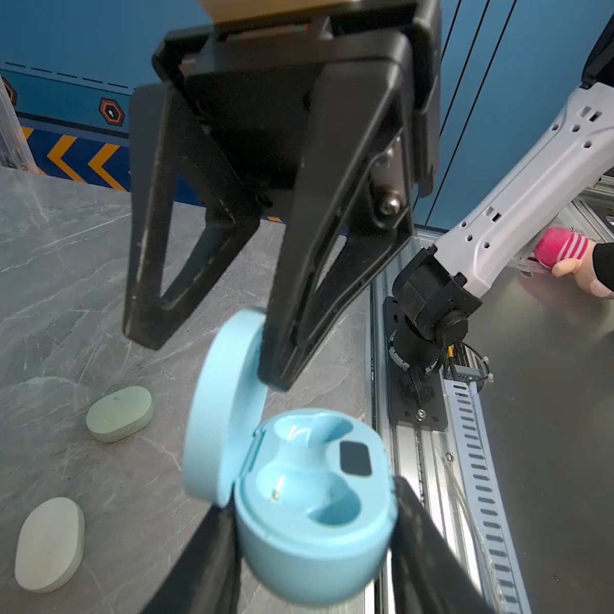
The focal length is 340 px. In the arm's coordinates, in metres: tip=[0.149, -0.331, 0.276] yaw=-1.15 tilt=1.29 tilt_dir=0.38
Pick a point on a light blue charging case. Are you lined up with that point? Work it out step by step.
Light blue charging case: pixel (315, 510)
Spot straight below the gripper: (312, 499)
Error right in the picture ≈ -0.002 m
Error up in the picture ≈ -0.007 m
Picture right, in the arm's axes = (cos(yaw), sin(yaw)) = (cos(-1.15), sin(-1.15)) = (0.408, -0.913)
Picture up, in the arm's axes = (-sin(yaw), cos(yaw)) = (0.913, 0.408)
Move = error right · picture right + error up · picture up = -0.002 · (0.408, -0.913) + (-0.007) · (0.913, 0.408) = (-0.007, -0.001) m
Goal = tip + move = (0.149, -0.331) + (-0.007, -0.001) = (0.142, -0.332) m
Distance to move = √((-0.007)² + (-0.001)²) = 0.007 m
Lined up (within 0.02 m)? 0.007 < 0.02, so yes
